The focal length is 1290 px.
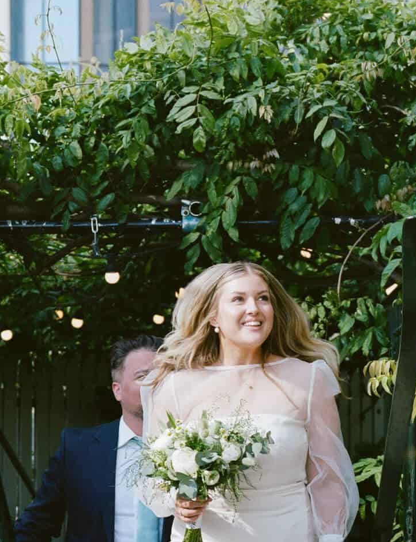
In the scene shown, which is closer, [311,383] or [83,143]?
[311,383]

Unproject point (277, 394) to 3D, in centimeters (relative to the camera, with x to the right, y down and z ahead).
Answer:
(25, 45, 464)

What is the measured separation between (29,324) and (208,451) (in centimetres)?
486

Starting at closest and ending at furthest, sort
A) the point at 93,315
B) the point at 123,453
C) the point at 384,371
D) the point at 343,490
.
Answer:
the point at 343,490 < the point at 123,453 < the point at 384,371 < the point at 93,315

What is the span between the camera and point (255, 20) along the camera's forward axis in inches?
262

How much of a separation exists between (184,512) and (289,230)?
2.41 metres

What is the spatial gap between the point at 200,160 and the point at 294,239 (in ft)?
2.04

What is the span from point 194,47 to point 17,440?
15.2 feet

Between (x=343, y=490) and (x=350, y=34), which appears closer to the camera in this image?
(x=343, y=490)

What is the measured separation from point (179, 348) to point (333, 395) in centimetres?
61

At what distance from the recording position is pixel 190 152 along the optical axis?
6.68 m

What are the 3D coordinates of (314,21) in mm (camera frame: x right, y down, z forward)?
(570, -1328, 6926)

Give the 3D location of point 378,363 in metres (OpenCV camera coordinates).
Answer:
(0.85, 0.46, 6.45)

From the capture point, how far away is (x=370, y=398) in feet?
31.0

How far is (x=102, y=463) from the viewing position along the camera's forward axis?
5.36 meters

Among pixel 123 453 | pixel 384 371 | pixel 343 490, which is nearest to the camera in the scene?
pixel 343 490

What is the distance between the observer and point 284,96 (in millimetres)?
6296

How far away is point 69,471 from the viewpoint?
539 cm

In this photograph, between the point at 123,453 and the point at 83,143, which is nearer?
the point at 123,453

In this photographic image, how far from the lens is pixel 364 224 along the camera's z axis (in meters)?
6.55

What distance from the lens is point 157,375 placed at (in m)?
4.89

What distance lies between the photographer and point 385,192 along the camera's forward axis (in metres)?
6.44

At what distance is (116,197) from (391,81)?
4.99 ft
